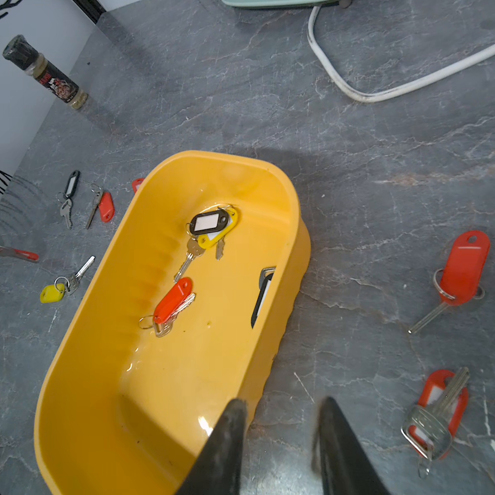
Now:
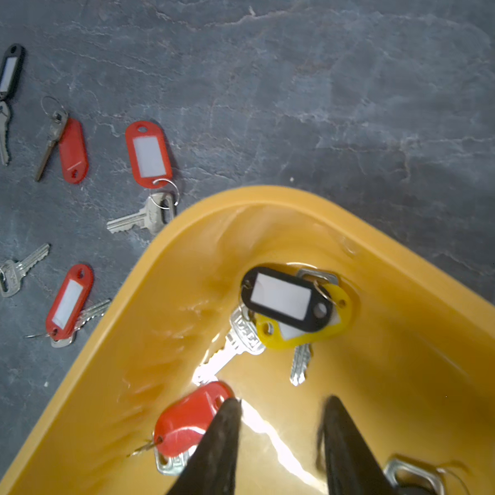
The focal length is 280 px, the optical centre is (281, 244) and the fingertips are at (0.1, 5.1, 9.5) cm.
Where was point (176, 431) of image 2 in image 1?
[164, 309]
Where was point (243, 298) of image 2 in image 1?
[191, 231]
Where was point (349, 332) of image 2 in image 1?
[238, 226]
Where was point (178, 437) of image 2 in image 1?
[165, 312]
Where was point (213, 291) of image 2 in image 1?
[175, 231]
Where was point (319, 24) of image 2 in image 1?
[215, 113]
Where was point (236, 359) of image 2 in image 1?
[191, 262]
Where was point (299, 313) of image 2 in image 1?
[214, 225]
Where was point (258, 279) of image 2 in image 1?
[197, 220]
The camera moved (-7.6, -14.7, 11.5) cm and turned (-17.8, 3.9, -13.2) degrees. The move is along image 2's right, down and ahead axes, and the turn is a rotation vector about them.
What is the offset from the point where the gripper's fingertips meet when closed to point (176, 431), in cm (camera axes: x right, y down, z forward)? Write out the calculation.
Same point in image 1: (164, 309)
Lens distortion: small
Corrected for the turn = (164, 309) rotated by (17.8, -3.9, 13.2) degrees = (140, 191)
Disparity in y = 191 - 431 = -240 px
Pixels from centre = 191 - 244 = -53 px
Depth = (focal length · move down - pixels from centre · move ahead) / disparity = (280 · (-14.7) - (-53) · 11.5) / (-240) = (-4116 - (-609.5)) / (-240) = -3506.5 / (-240) = 14.6 cm
Right of the camera ≈ -5.5 cm
Down from the camera ≈ 9.1 cm
From the fingertips = (right, down, depth) - fingertips = (-5.5, 9.1, 14.6) - (0.1, 5.1, 9.5) = (-5.6, 4.0, 5.1) cm
Would closing now pinch that exact spot? no
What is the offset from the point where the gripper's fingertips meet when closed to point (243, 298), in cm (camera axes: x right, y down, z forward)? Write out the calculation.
Same point in image 1: (191, 231)
Lens distortion: small
Corrected for the turn = (191, 231) rotated by (17.8, -3.9, 13.2) degrees = (178, 113)
Disparity in y = 113 - 298 = -185 px
Pixels from centre = 113 - 244 = -131 px
Depth = (focal length · move down - pixels from centre · move ahead) / disparity = (280 · (-14.7) - (-131) · 11.5) / (-185) = (-4116 - (-1506.5)) / (-185) = -2609.5 / (-185) = 14.1 cm
Right of the camera ≈ -1.9 cm
Down from the camera ≈ 2.5 cm
From the fingertips = (right, down, depth) - fingertips = (-1.9, 2.5, 14.1) - (0.1, 5.1, 9.5) = (-2.0, -2.6, 4.6) cm
Would closing now pinch that exact spot? no
